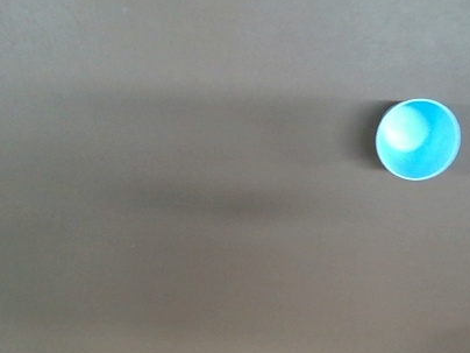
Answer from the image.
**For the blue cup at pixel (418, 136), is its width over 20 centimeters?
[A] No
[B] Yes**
[A]

